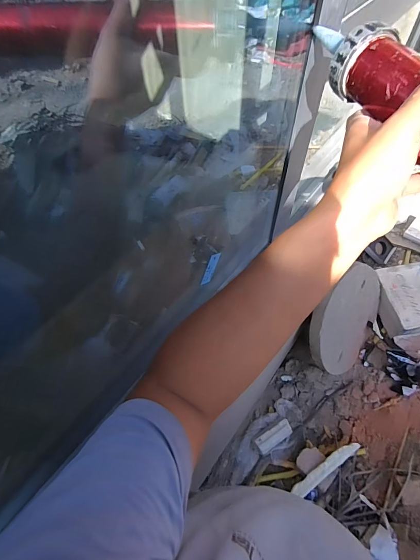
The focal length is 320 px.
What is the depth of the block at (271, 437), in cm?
139.8
